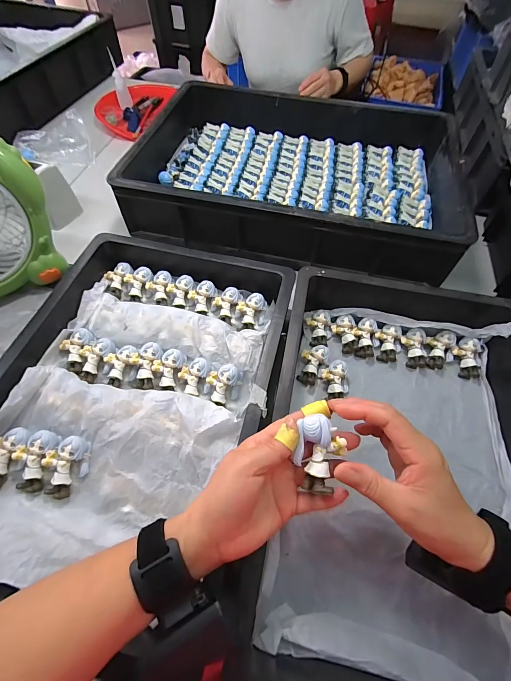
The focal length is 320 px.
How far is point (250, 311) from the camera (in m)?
0.46
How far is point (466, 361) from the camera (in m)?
0.45
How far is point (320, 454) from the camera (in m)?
0.25
